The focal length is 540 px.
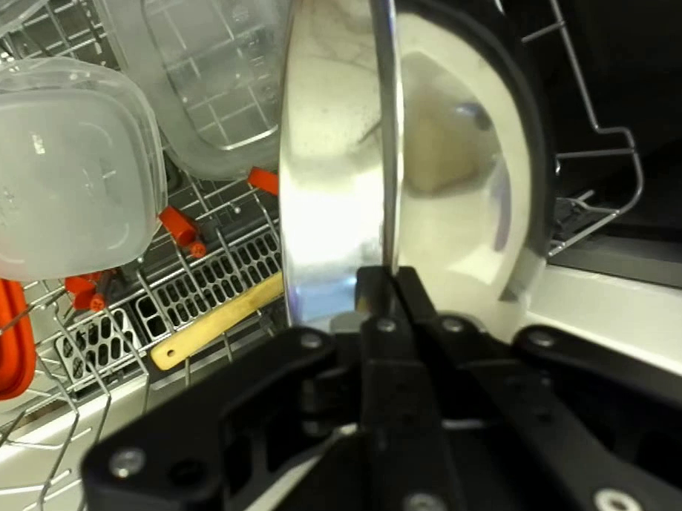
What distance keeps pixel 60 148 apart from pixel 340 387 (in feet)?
1.069

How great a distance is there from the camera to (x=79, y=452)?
0.431 meters

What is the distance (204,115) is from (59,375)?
28.3 cm

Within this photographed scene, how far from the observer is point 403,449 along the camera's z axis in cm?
8.0

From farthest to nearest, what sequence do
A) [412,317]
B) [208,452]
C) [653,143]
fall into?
1. [653,143]
2. [412,317]
3. [208,452]

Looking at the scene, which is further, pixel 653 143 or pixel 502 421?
pixel 653 143

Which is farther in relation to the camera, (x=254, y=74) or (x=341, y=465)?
(x=254, y=74)

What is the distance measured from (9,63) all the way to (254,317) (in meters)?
0.291

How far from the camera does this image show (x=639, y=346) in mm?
433

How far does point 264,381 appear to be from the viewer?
0.342 ft

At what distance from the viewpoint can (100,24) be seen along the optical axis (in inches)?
16.98

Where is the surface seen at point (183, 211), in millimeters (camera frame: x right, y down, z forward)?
(-147, -42, 498)

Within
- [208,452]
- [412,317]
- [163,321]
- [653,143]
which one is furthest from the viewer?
[163,321]

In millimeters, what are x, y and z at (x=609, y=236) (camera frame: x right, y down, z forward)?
(207, -14, 443)

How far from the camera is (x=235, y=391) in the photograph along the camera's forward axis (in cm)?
10.1

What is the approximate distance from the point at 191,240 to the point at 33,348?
0.620ft

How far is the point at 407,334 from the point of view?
0.126 m

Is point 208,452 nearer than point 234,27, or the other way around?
point 208,452

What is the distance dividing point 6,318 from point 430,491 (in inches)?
19.19

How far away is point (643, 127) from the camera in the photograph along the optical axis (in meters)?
0.411

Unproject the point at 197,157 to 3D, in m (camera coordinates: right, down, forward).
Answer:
(-0.124, -0.085, 0.460)

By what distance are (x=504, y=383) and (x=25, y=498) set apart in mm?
404

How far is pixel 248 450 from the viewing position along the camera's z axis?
0.332 ft
